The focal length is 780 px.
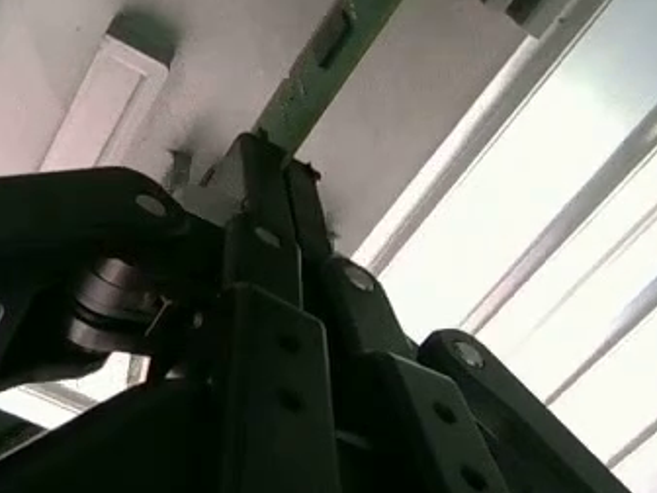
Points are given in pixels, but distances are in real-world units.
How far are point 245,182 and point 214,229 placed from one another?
18 mm

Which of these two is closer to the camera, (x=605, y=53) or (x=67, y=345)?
(x=67, y=345)

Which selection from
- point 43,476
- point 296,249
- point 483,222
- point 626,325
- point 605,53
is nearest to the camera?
point 43,476

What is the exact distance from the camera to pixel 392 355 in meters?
0.107

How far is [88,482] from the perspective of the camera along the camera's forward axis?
0.071 meters

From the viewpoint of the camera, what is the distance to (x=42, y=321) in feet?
0.341

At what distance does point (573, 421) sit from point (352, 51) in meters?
0.174

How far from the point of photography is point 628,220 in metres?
0.234

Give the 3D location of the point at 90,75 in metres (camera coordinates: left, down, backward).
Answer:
(0.057, -0.041, -0.179)

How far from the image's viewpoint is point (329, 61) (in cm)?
16.1

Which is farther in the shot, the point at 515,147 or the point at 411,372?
the point at 515,147

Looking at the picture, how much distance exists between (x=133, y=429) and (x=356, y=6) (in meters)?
0.109

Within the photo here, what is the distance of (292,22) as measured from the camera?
18.7 cm

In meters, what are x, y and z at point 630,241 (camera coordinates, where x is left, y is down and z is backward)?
(-0.086, -0.002, -0.238)

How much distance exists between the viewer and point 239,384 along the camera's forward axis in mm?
83

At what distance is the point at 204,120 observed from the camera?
199 mm

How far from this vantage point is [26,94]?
0.190 m

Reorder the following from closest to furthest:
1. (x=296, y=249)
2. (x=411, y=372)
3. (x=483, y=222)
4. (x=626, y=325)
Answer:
(x=411, y=372) → (x=296, y=249) → (x=483, y=222) → (x=626, y=325)

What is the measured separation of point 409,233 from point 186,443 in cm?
15.6

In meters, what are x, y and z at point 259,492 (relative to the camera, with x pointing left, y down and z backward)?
(0.006, 0.022, -0.070)

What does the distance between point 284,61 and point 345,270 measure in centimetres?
7.8
